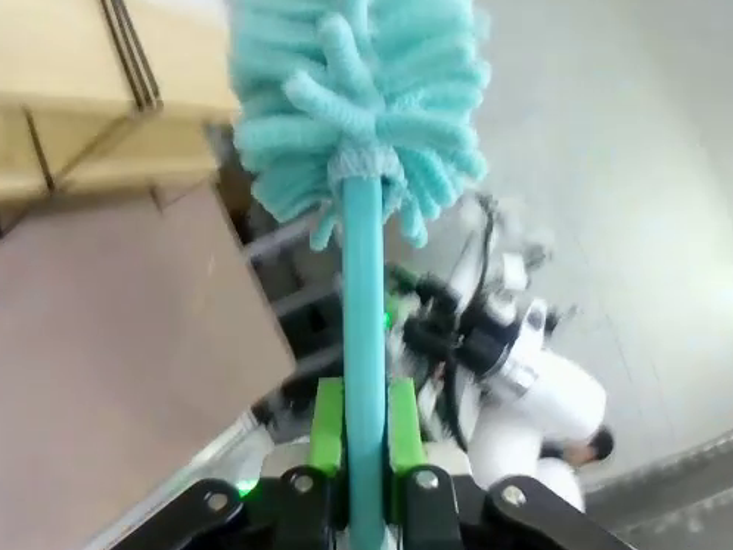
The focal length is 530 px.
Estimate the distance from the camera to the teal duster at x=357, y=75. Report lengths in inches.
4.8
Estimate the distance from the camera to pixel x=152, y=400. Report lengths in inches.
31.5
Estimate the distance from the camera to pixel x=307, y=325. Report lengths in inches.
107.1
